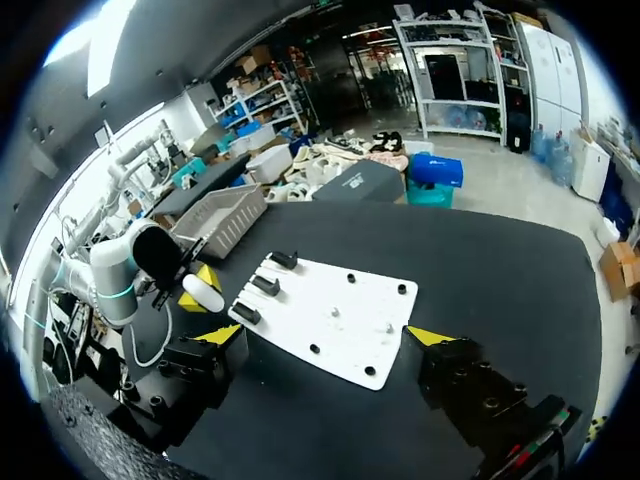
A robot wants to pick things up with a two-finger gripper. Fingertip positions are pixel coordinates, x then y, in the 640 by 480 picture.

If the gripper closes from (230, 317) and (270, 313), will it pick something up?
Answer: Yes

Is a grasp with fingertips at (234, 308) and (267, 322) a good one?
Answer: Yes

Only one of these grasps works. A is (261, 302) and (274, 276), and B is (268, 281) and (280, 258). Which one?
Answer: A

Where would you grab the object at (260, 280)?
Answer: [[266, 273], [271, 306]]

